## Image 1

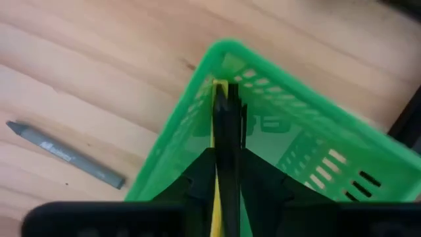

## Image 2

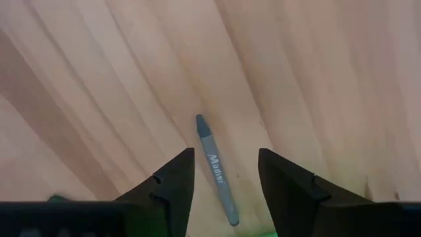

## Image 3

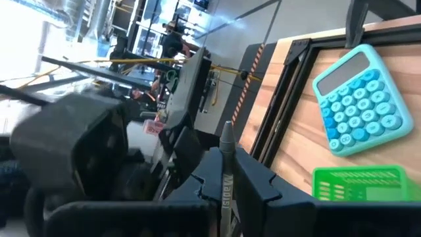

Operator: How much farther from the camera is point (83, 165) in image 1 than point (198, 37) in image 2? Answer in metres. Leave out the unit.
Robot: 0.034
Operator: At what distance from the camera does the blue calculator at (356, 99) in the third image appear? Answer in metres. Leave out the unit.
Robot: 0.316
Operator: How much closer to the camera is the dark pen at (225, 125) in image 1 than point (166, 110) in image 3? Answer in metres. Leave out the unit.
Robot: 1.224
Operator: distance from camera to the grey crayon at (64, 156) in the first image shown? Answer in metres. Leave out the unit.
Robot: 0.152
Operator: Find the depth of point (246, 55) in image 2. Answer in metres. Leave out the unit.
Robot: 0.125
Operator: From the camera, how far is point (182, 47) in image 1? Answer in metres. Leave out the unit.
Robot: 0.138
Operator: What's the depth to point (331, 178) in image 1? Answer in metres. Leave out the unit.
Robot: 0.145
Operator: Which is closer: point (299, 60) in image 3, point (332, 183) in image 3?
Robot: point (332, 183) in image 3
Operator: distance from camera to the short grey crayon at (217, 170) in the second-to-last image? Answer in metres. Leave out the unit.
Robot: 0.146
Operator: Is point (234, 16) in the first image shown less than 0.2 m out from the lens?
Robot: yes
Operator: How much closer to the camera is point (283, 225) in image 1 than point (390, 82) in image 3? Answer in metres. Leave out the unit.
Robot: 0.228
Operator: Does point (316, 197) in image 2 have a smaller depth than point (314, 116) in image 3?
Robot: yes
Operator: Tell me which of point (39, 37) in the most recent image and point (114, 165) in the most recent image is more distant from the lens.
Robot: point (39, 37) in the most recent image
